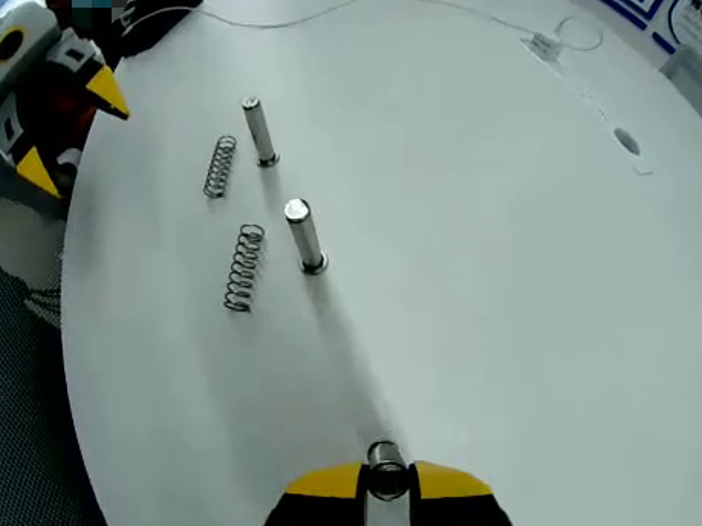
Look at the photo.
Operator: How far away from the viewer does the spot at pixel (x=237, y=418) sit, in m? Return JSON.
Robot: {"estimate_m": 0.157}
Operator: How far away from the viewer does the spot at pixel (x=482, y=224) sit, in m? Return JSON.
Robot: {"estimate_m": 0.203}
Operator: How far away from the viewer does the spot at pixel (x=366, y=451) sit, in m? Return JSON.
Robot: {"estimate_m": 0.148}
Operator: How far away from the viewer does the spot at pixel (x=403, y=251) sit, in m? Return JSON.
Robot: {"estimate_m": 0.196}
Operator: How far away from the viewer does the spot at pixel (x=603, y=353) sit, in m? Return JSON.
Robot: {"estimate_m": 0.163}
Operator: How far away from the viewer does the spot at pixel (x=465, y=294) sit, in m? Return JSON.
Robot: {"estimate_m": 0.183}
